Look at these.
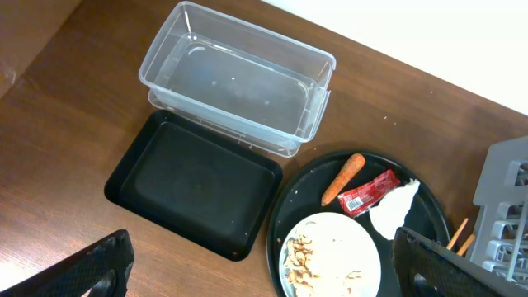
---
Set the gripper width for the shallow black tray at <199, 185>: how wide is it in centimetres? About 19.6 centimeters.
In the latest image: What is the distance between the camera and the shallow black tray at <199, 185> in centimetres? About 50.5 centimeters.
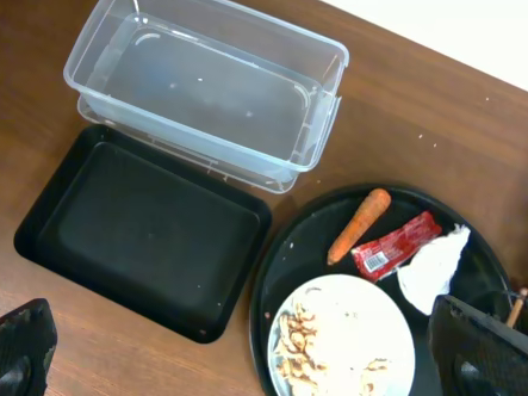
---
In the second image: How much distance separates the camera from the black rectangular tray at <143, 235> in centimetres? About 50.3 centimeters.
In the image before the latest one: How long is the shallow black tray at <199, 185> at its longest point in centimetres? About 28.0 centimeters.
